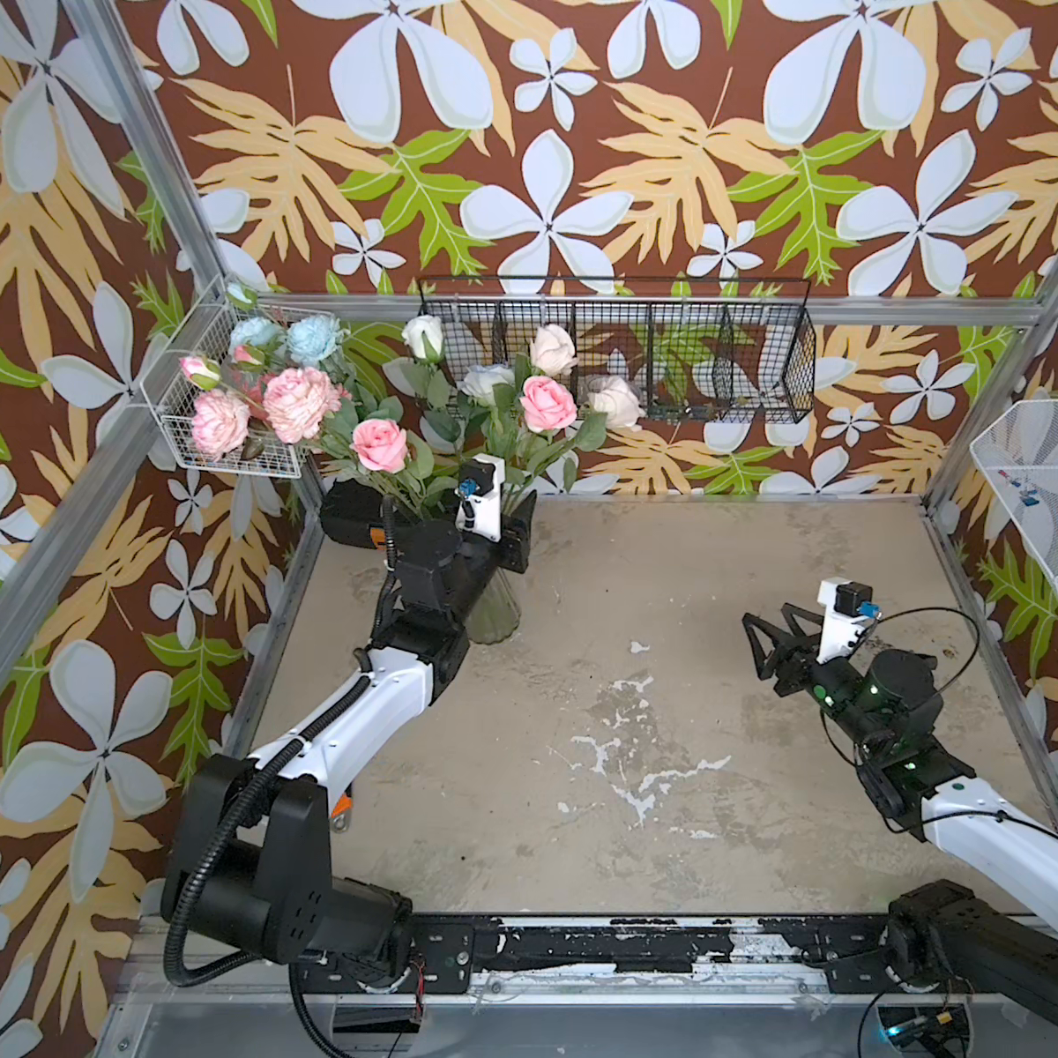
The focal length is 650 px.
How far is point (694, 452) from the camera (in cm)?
119.3
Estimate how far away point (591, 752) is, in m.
0.922
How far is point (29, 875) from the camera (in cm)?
61.9
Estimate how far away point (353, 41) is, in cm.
71.8
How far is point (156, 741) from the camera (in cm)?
82.6
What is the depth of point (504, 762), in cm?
91.1
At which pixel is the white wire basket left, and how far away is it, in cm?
(240, 389), 63.2 cm
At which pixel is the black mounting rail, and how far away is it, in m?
(428, 953), 0.754 m
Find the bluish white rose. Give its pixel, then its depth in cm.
(479, 381), 81.4 cm
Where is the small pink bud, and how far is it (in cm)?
(201, 371), 58.3 cm
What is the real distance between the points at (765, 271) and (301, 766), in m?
0.858
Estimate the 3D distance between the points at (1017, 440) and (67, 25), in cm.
134.3
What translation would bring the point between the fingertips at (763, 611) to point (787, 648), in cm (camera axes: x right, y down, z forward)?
0.1, 3.4, -9.3
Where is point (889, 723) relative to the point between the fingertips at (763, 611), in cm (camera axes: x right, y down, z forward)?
7.9, 9.8, -16.7
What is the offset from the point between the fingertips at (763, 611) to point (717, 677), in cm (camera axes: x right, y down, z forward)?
-2.2, 11.5, 18.8
